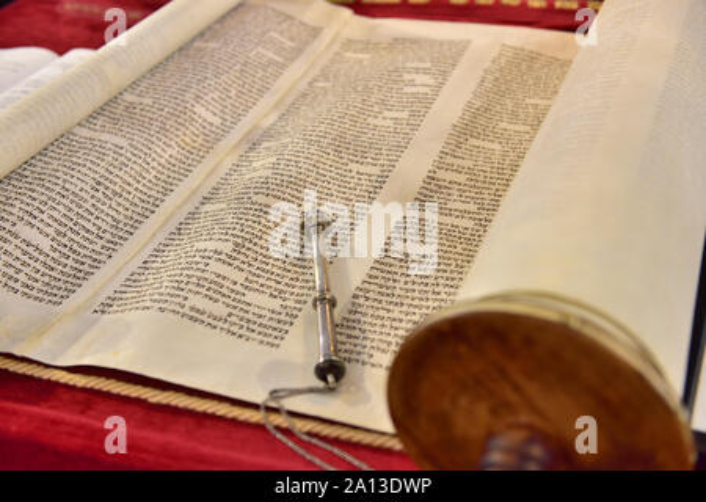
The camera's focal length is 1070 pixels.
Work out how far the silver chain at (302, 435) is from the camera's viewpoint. 26.3 inches
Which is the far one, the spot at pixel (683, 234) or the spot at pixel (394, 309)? The spot at pixel (394, 309)
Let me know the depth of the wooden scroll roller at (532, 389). 22.5 inches
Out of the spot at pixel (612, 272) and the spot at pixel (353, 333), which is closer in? The spot at pixel (612, 272)
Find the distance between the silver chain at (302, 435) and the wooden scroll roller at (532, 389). 6.5 inches
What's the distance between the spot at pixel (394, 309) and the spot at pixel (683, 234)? 8.0 inches
